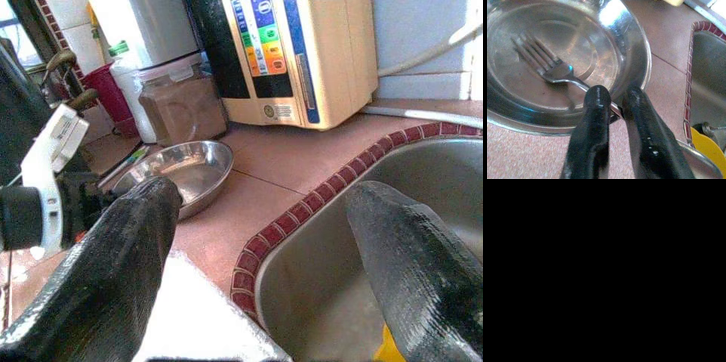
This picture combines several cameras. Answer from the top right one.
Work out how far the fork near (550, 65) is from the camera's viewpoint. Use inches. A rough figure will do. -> 6 in
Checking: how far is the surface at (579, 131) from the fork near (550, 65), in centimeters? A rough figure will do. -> 11 cm
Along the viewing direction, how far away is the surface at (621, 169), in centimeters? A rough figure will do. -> 13 cm
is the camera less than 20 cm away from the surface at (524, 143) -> yes
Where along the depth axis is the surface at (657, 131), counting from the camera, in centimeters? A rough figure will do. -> 6 cm
